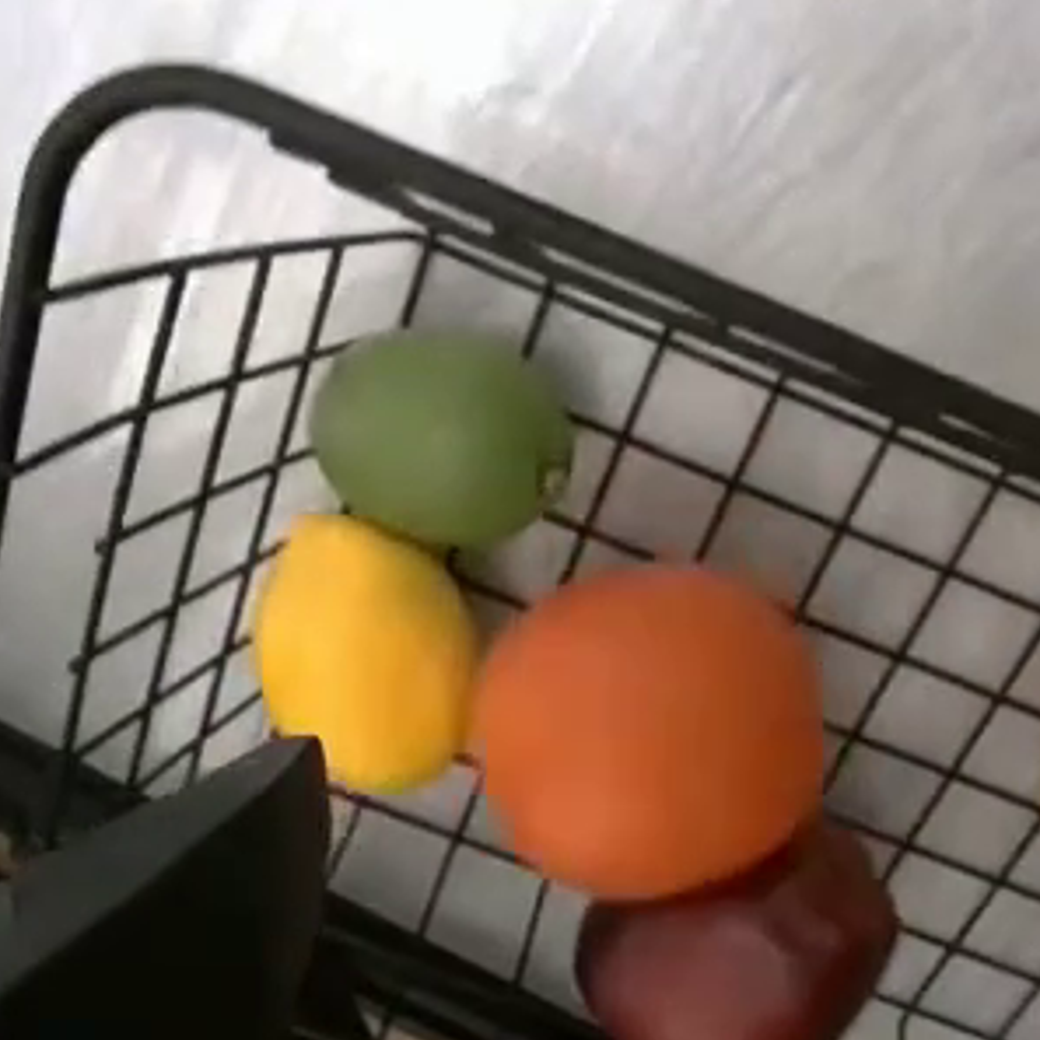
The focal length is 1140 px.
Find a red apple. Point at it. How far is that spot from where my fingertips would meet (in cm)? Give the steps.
Where the fingertips would meet: at (715, 793), depth: about 11.0 cm
Red apple: at (730, 964), depth: about 25.1 cm
Forward = object depth - fingertip depth = 25.1 - 11.0 = 14.1 cm
Right of the fingertips: about 1.7 cm
Down from the fingertips: about 6.3 cm
Straight-line distance = sqrt(forward^2 + right^2 + down^2) = sqrt(14.1^2 + 1.7^2 + 6.3^2) = 15.5 cm
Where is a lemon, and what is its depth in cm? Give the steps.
Location: (358, 649)
Opposite edges: (346, 787), (383, 530)
Apparent span = sqrt((383 - 346)^2 + (787 - 530)^2) = 260 px
Real span: about 5.5 cm
Depth = focal length * real span / apparent span = 1140 * 5.5 / 260 = 24.1 cm
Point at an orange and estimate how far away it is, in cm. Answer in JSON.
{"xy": [646, 726], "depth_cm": 21.5}
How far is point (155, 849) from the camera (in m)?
0.080
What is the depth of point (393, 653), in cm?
23.4
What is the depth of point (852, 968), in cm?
25.4
